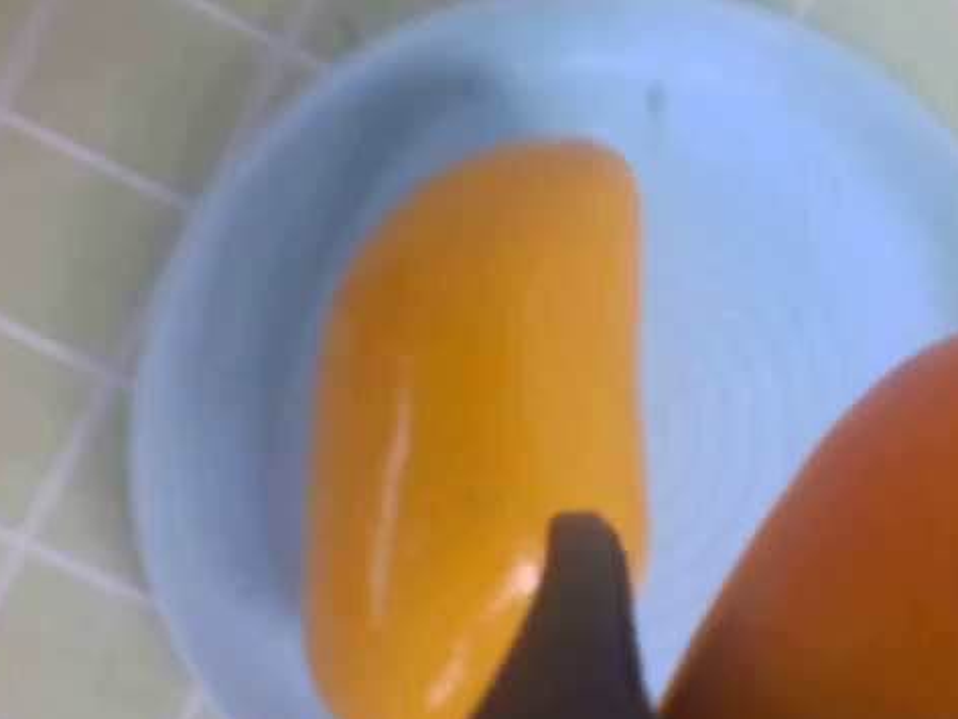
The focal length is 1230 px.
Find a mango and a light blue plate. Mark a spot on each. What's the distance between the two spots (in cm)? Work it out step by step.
Mango: at (480, 380), depth ≈ 21.1 cm
Light blue plate: at (823, 232), depth ≈ 27.7 cm
Gap in the image plane ≈ 8.3 cm
Depth gap = 27.7 - 21.1 = 6.6 cm
Straight-line distance = sqrt(gap in the image plane^2 + depth gap^2) = sqrt(8.3^2 + 6.6^2) = 10.6 cm
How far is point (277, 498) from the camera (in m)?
0.268
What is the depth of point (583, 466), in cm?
21.6
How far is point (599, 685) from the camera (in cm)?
8.8
